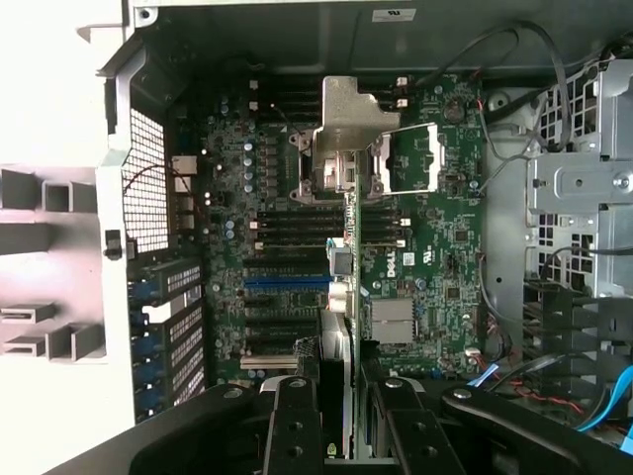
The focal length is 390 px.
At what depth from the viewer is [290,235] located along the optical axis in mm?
395

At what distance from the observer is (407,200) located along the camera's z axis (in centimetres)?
39.5

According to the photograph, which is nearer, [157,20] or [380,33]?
[157,20]

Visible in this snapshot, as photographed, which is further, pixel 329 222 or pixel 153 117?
pixel 329 222

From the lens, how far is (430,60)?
0.363 m

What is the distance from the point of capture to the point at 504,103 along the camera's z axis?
15.92 inches

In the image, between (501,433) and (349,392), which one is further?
(349,392)

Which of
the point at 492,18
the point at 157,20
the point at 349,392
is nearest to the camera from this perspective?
the point at 349,392

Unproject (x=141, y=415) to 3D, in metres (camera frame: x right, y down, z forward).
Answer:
(-0.123, 0.122, 0.273)

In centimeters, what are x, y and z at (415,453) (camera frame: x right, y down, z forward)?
(2.0, 4.2, 7.7)

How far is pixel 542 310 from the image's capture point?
1.085 ft

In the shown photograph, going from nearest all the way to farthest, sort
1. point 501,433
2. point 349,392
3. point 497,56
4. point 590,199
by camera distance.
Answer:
point 501,433, point 349,392, point 590,199, point 497,56

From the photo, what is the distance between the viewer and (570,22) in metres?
0.296

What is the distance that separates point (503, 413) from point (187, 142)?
0.369 metres

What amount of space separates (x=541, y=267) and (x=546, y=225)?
0.045m

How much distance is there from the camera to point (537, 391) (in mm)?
340

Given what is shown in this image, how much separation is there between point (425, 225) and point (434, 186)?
6.2 cm

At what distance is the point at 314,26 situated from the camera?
11.75 inches

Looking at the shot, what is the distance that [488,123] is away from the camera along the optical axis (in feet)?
1.324

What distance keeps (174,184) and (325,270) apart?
169 millimetres

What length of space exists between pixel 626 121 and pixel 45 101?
55.1 cm

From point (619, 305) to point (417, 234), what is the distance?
0.177 metres

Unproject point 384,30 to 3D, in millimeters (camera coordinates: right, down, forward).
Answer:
(54, -167, 304)
